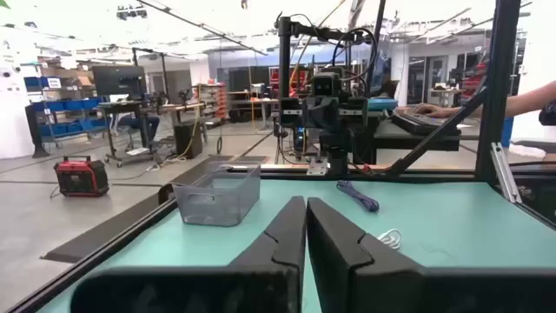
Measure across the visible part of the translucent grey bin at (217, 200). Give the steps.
True size ≈ 20.0 cm
Opposite edges: (175, 193), (259, 193)
Apparent size = 259 − 175 = 84 px
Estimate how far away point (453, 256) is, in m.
0.44
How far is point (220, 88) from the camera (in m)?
5.39
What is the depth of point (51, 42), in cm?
522.1
